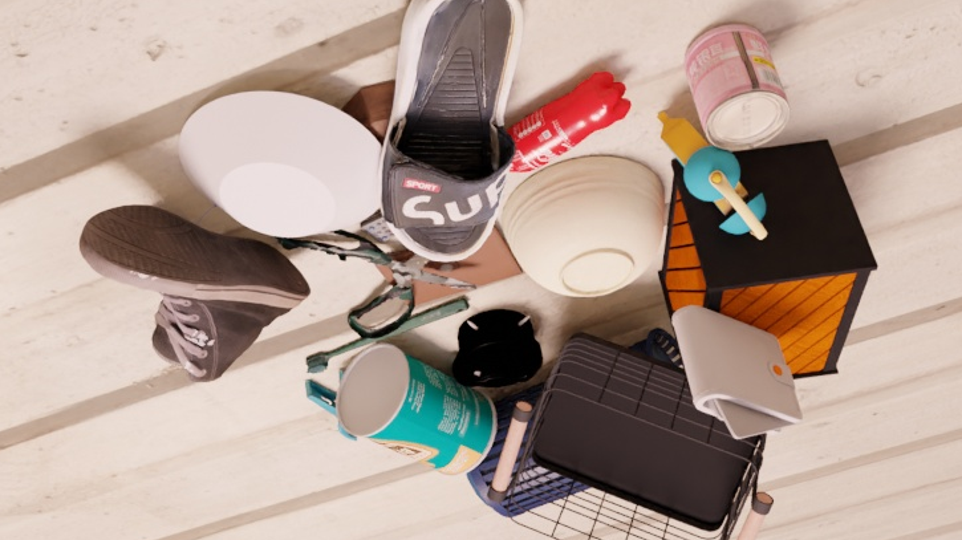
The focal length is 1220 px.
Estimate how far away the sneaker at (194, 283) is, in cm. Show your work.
Opposite edges: (98, 212), (234, 363)
True size across the view ≈ 17.1 cm
Size in pixels = sqrt((234 - 98)^2 + (363 - 212)^2) = 203 px
Distance from the camera = focal length * true size / size in pixels = 1220 * 17.1 / 203 = 102.8 cm
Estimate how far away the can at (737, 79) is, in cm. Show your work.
Opposite edges: (717, 25), (756, 148)
True size across the view ≈ 10.0 cm
Size in pixels = sqrt((756 - 717)^2 + (148 - 25)^2) = 129 px
Distance from the camera = focal length * true size / size in pixels = 1220 * 10.0 / 129 = 94.6 cm
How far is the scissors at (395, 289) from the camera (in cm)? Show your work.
Opposite edges: (277, 238), (472, 287)
True size across the view ≈ 18.9 cm
Size in pixels = sqrt((472 - 277)^2 + (287 - 238)^2) = 201 px
Distance from the camera = focal length * true size / size in pixels = 1220 * 18.9 / 201 = 114.7 cm
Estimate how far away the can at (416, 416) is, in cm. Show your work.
Opposite edges: (342, 371), (488, 451)
True size across the view ≈ 17.5 cm
Size in pixels = sqrt((488 - 342)^2 + (451 - 371)^2) = 166 px
Distance from the camera = focal length * true size / size in pixels = 1220 * 17.5 / 166 = 128.6 cm
